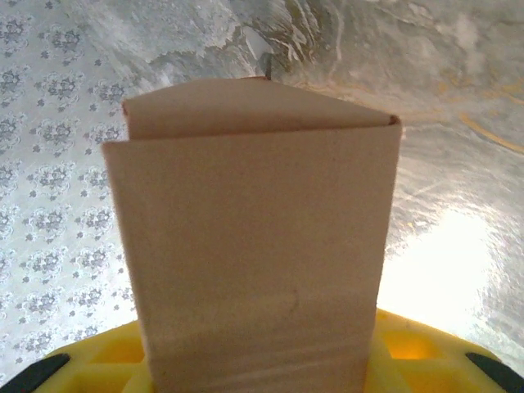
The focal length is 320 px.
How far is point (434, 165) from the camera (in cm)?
12.8
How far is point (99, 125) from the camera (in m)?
0.638
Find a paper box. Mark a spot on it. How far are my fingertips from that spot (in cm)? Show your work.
Where the fingertips would meet: pixel (266, 317), depth ≈ 9.3 cm
Paper box: pixel (251, 184), depth ≈ 4.8 cm
Ahead = object depth - fingertip depth = 4.8 - 9.3 = -4.5 cm
Right of the fingertips ≈ -0.3 cm
Down from the fingertips ≈ -3.7 cm
Distance = sqrt(ahead^2 + right^2 + down^2) = sqrt((-4.5)^2 + (-0.3)^2 + (-3.7)^2) = 5.8 cm
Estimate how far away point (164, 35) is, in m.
0.258
